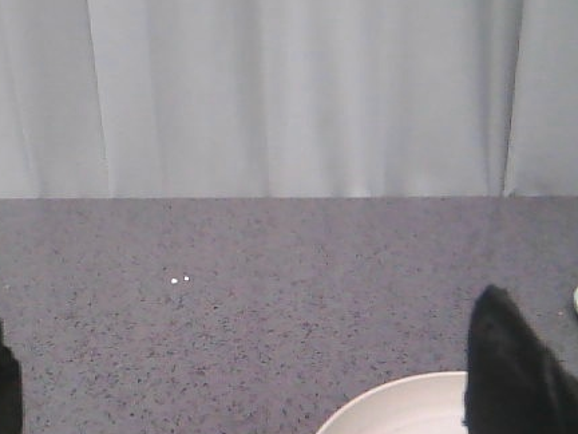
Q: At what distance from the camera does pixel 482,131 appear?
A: ~718 millimetres
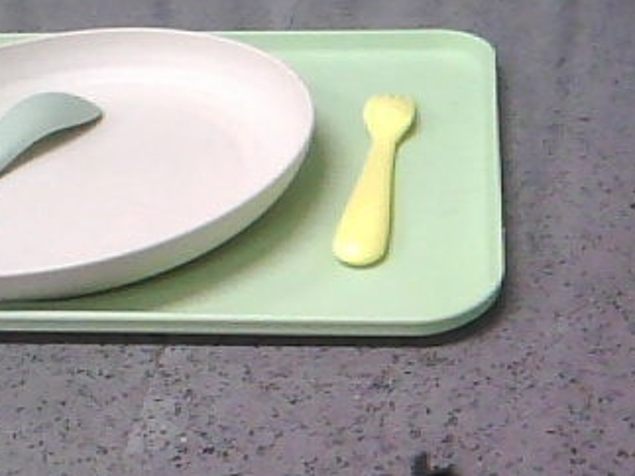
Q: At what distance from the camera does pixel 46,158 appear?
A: ~485 millimetres
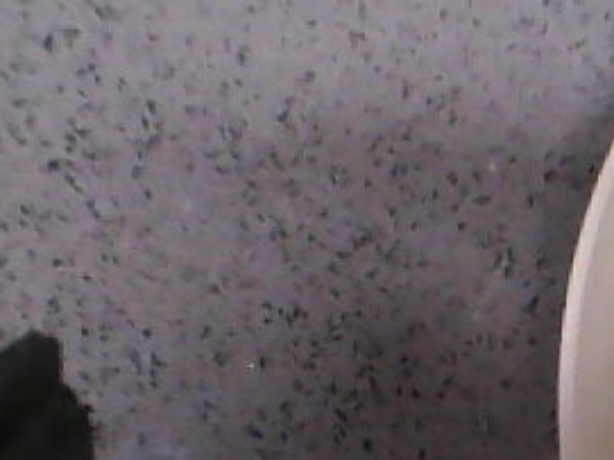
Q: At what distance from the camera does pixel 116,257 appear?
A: ~233 millimetres
